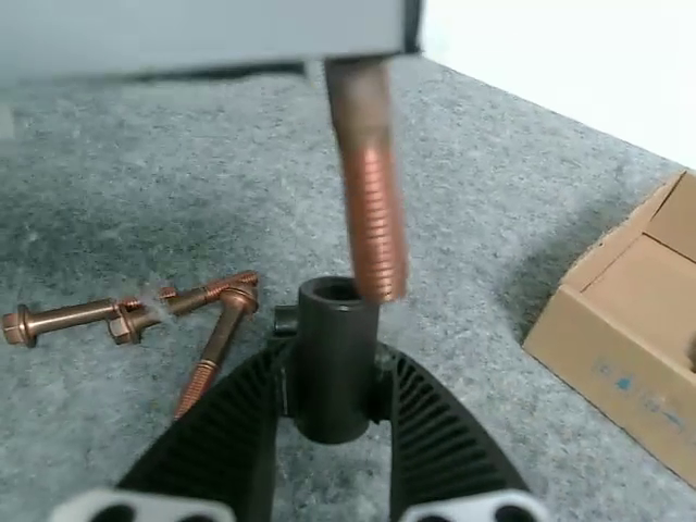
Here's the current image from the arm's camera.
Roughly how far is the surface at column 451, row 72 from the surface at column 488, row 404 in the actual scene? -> Close to 35.0 centimetres.
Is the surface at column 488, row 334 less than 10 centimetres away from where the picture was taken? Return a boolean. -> False
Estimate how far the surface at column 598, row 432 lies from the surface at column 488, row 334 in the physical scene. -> About 6.8 centimetres.
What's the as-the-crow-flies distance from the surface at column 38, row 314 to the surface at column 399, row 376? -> Looks like 20.0 centimetres.
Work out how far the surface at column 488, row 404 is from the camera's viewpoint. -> Close to 23.5 centimetres.
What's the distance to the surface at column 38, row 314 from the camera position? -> The depth is 23.2 centimetres.
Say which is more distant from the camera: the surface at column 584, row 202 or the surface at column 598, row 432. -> The surface at column 584, row 202 is further away.
